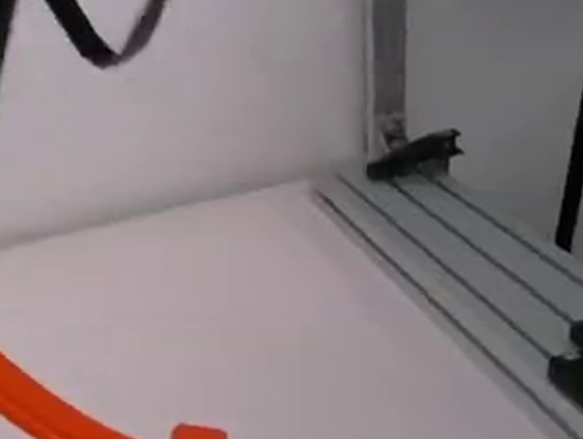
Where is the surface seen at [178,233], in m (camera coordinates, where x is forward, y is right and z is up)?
(0.836, -0.126, -0.015)

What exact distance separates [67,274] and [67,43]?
0.24 meters

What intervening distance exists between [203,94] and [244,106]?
0.05m

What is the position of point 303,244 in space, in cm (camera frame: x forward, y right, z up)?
(79.1, 1.0, -2.7)

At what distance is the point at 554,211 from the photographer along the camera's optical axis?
1.08m

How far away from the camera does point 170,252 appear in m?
0.80

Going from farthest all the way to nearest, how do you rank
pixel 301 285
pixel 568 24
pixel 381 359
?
1. pixel 568 24
2. pixel 301 285
3. pixel 381 359

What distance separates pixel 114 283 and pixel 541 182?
0.60 metres

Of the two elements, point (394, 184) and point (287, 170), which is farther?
point (287, 170)

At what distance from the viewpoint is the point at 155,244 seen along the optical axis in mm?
815

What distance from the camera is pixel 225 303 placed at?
0.70 metres

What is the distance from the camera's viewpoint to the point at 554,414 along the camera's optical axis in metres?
0.53

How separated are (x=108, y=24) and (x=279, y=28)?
0.19 meters

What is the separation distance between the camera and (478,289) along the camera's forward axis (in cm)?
63.6

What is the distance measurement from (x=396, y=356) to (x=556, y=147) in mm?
535

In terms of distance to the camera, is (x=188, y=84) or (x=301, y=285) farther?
(x=188, y=84)

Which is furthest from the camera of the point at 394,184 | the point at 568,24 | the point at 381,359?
the point at 568,24

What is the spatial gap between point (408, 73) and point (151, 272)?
386mm

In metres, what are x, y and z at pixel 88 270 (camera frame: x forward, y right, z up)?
(0.775, -0.212, -0.053)

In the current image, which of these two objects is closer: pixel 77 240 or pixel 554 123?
pixel 77 240

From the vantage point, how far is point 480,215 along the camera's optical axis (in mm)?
750

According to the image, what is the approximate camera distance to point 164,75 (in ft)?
2.72

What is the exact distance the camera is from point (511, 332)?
1.937 feet
